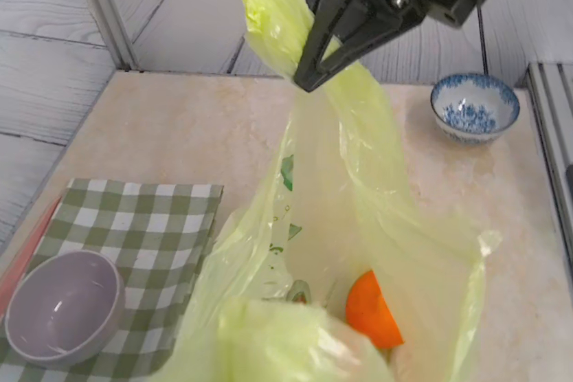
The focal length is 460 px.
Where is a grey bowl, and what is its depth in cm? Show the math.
Position in the image: (65, 306)
Endpoints: (45, 261), (85, 359)
Apparent span = √((85 - 45)² + (359 - 261)²) = 106 px
Actual span ≈ 11.5 cm
Distance = focal length × actual span / apparent span = 460 × 11.5 / 106 = 49.9 cm
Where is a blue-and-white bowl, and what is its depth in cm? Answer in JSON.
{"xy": [473, 100], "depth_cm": 67.2}
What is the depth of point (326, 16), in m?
0.237
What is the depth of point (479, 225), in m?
0.571
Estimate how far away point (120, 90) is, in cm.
78.3
